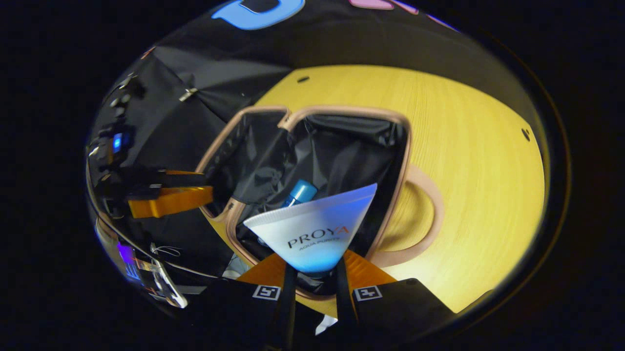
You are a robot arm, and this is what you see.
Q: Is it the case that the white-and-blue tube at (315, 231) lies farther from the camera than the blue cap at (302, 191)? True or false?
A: False.
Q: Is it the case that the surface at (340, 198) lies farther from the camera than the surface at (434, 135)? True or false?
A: False.
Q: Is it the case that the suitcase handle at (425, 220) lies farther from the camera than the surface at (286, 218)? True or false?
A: True.
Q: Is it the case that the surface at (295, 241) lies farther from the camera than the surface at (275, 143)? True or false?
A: False.
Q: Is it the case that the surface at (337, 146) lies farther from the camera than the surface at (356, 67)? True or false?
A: False.
